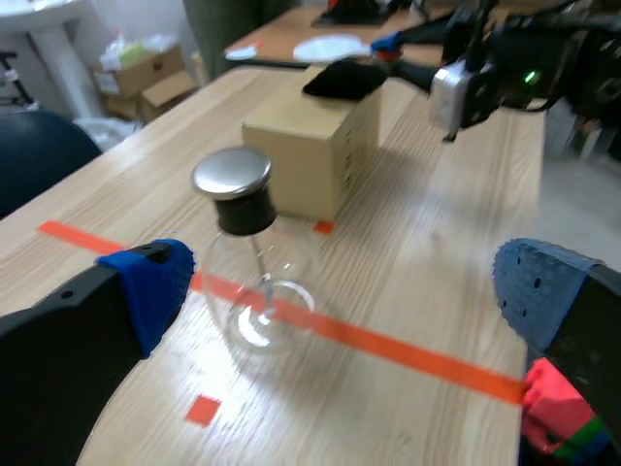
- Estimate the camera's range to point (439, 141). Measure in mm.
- Relative to the camera, point (439, 141) sits at a depth of 523 millimetres.
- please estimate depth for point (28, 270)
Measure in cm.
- Looking through the camera, point (28, 270) is about 39.7 centimetres away.
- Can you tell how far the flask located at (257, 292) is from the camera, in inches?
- The distance from the camera to the flask located at (257, 292) is 10.6 inches.
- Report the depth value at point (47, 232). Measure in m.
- Looking through the camera, point (47, 232) is about 0.442 metres away.
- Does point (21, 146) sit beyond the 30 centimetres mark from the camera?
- yes
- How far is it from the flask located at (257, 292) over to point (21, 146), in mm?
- The distance separating the flask located at (257, 292) and point (21, 146) is roughly 486 millimetres.
